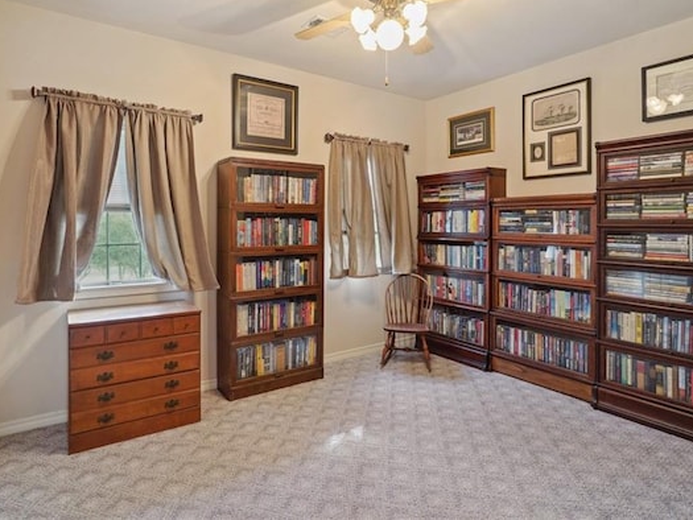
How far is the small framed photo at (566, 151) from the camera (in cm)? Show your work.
Endpoints: (564, 129), (564, 167)
Actual size ≈ 32.5 cm
Size in the image = 167 - 129 = 38 px
Focal length ≈ 430 px
Depth = focal length * actual size / size in the image = 430 * 32.5 / 38 = 367.8 cm
